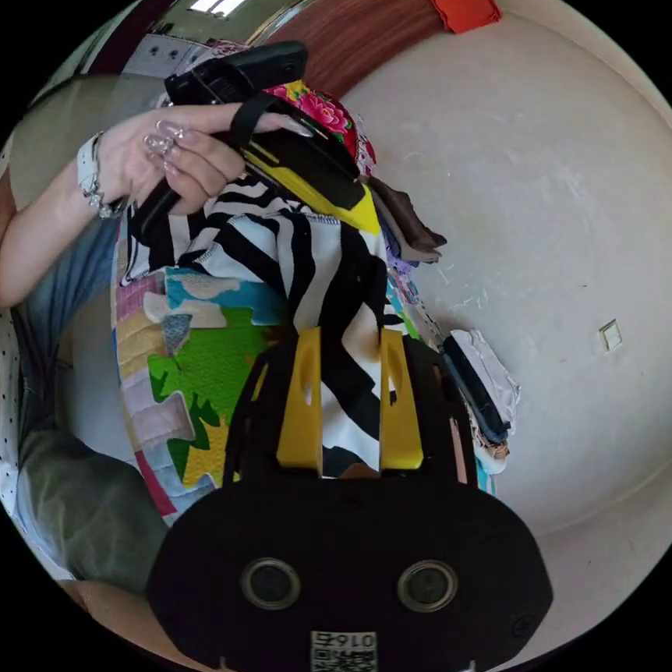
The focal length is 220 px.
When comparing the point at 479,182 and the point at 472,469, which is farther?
the point at 479,182

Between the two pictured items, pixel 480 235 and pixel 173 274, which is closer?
pixel 173 274

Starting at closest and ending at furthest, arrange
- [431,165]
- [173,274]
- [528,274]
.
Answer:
1. [173,274]
2. [528,274]
3. [431,165]

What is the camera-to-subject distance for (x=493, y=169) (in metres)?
0.814

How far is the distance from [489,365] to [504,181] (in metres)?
1.004

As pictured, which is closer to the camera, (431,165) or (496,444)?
(496,444)

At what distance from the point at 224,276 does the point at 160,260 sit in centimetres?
10.7

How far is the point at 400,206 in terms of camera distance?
921mm

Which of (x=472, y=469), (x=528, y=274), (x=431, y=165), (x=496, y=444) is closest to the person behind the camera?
(x=472, y=469)

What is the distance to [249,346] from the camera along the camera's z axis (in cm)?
31.0

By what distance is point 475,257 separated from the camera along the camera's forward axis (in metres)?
0.991

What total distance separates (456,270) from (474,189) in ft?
1.639

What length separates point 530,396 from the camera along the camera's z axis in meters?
0.880

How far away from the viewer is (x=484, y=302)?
0.998 meters

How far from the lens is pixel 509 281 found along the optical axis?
0.899 metres

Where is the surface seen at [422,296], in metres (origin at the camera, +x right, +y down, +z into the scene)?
(0.502, -0.231, 1.215)

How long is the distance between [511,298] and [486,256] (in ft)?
0.844

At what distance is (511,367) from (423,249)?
78.5 cm

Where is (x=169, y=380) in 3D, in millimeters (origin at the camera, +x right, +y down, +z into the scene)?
(-194, 52, 212)

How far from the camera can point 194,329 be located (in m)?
0.263

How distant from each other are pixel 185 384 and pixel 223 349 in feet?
0.238

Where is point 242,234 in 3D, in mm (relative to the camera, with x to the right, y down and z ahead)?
(-139, -147, 288)

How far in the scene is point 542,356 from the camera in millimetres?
825
